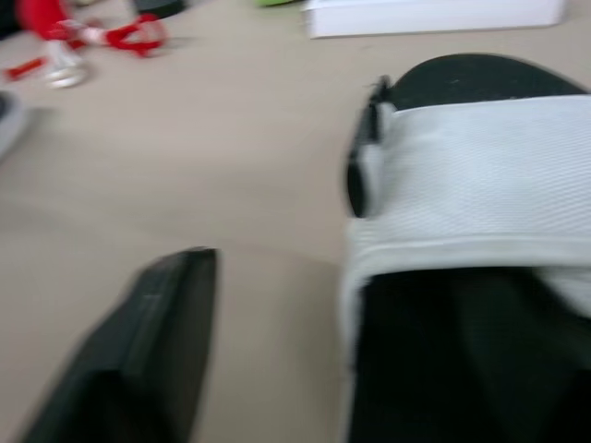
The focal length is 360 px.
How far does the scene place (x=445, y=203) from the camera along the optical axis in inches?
3.29

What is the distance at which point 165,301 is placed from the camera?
62 millimetres

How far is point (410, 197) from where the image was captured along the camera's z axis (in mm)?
87

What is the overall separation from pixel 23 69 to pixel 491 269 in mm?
437

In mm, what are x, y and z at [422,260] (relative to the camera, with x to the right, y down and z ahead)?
(27, 8, 78)

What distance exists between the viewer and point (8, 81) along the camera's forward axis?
1.111ft

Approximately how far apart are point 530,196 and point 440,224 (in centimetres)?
2.3

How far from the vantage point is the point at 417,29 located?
0.888 feet

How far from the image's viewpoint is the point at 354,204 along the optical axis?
0.087m

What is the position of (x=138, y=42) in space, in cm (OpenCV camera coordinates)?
(-14.5, -16.4, 32.3)

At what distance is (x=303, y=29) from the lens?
12.08 inches

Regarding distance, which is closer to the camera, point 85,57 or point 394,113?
point 394,113

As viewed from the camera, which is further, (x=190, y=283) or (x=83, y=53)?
(x=83, y=53)

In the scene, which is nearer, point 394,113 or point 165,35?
point 394,113

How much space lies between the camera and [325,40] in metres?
0.289

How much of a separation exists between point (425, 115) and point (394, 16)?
0.679 ft

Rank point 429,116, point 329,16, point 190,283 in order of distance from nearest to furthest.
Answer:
point 190,283 < point 429,116 < point 329,16

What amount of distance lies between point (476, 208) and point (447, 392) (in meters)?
0.041

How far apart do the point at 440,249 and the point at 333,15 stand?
0.851 feet

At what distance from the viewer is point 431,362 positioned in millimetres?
76

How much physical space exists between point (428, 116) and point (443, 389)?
74 millimetres

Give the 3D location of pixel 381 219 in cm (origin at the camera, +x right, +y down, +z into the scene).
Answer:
(2.0, -0.1, 8.5)

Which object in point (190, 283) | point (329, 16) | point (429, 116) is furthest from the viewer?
point (329, 16)
